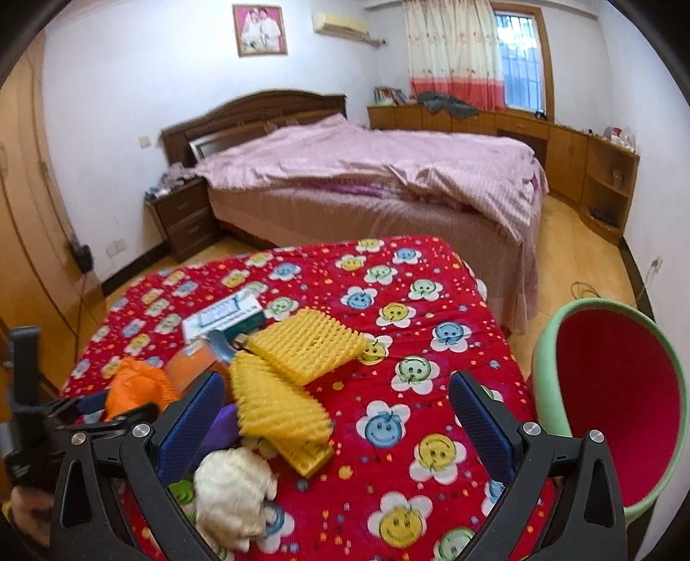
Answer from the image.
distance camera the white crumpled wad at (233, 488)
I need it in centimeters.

11.4 centimeters

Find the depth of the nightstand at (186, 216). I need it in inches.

61.6 inches

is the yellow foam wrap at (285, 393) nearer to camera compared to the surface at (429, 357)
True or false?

true

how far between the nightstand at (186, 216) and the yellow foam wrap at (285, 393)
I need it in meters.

1.833 meters

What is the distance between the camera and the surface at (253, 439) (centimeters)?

16.7 centimeters

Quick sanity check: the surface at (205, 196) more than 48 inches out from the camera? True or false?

true

